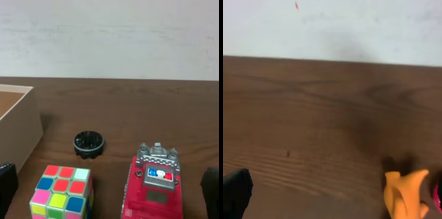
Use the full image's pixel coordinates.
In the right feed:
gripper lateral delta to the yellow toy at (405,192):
Right by 4.1 inches
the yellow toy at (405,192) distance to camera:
12.6 inches
